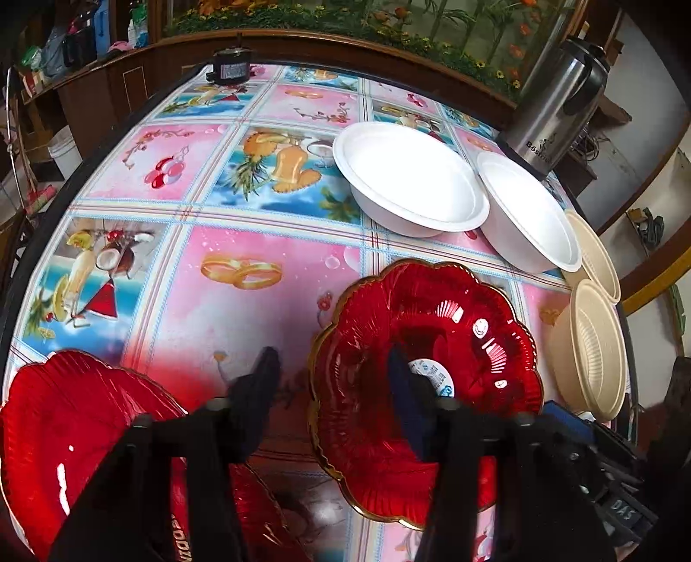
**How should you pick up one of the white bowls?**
Grip it gently by the rim.

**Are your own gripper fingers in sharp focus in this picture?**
No, they look blurry.

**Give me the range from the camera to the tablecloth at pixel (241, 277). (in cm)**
16.3

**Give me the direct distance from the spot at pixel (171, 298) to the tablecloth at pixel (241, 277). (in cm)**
4.9

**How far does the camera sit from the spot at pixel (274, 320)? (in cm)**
15.5

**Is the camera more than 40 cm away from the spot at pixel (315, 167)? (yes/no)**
no

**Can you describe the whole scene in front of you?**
I'm over a table covered with a colorful cloth printed with squares of fruit, drinks and rings. On it are shiny red scalloped dishes with gold rims, white bowls and beige bowls, with a metal flask-like container near the far right edge. Behind the table are wooden furniture and a glass panel with greenery and orange shapes behind it.

